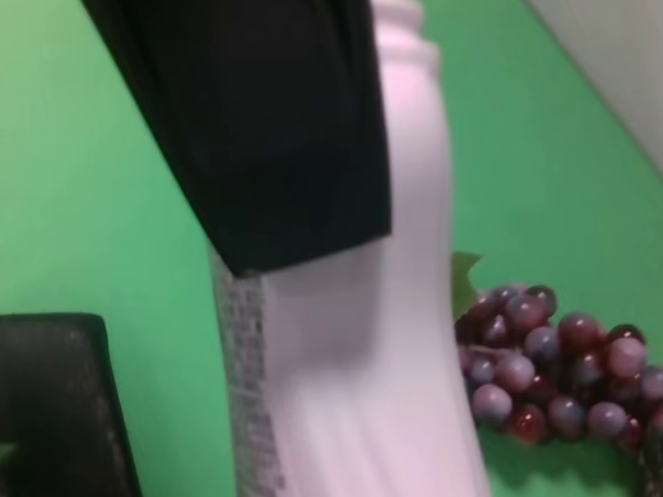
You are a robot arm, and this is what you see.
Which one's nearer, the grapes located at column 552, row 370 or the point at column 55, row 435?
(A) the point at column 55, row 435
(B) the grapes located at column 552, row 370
(A)
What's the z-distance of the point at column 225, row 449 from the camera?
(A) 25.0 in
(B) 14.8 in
(B)
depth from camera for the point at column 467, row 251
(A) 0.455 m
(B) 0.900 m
(A)
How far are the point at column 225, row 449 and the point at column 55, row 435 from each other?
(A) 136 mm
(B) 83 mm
(B)
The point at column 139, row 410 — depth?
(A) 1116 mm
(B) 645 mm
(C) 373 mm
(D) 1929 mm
(C)
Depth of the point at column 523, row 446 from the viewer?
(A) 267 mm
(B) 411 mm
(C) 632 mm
(B)
